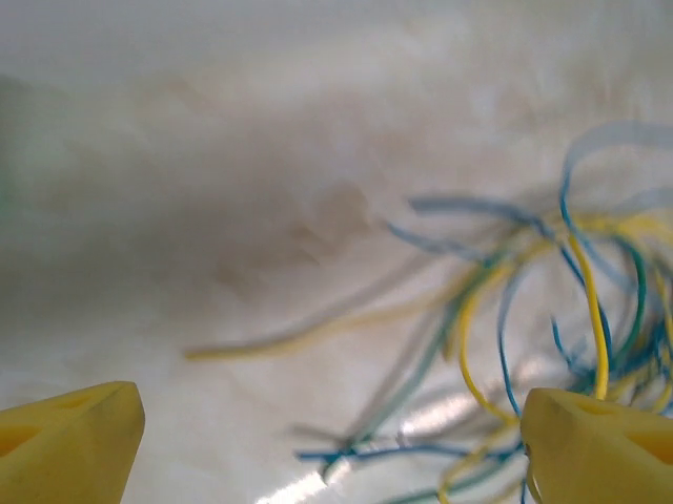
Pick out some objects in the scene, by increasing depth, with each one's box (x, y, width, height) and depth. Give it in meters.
yellow wire: [184, 216, 480, 145]; 0.182 m
yellow wire: [569, 235, 40, 165]; 0.185 m
blue wire: [295, 445, 216, 17]; 0.191 m
yellow wire: [437, 424, 77, 80]; 0.192 m
blue wire: [387, 223, 99, 38]; 0.193 m
blue wire: [497, 272, 27, 146]; 0.198 m
blue wire: [551, 316, 38, 59]; 0.201 m
yellow wire: [607, 370, 38, 31]; 0.203 m
yellow wire: [651, 382, 22, 32]; 0.207 m
blue wire: [558, 120, 115, 170]; 0.209 m
yellow wire: [655, 271, 18, 77]; 0.209 m
blue wire: [611, 187, 62, 27]; 0.212 m

